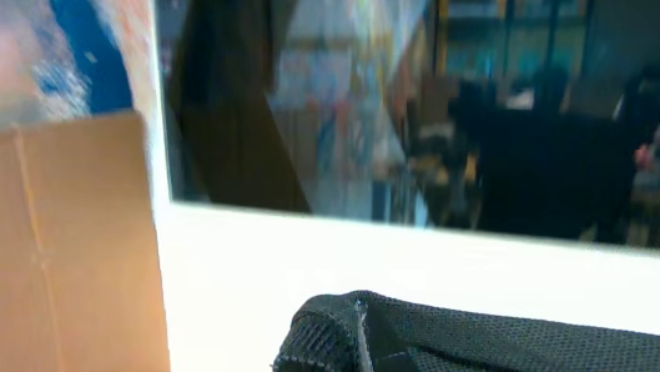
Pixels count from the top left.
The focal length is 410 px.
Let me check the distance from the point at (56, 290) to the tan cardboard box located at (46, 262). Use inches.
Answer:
1.8 in
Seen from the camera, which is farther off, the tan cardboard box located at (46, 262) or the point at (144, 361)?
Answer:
the point at (144, 361)
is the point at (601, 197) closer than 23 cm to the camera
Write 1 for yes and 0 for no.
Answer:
0
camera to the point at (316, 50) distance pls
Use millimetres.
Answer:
620 mm
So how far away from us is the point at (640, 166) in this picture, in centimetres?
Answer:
52.9 cm
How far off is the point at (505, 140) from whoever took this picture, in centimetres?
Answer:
57.2 cm
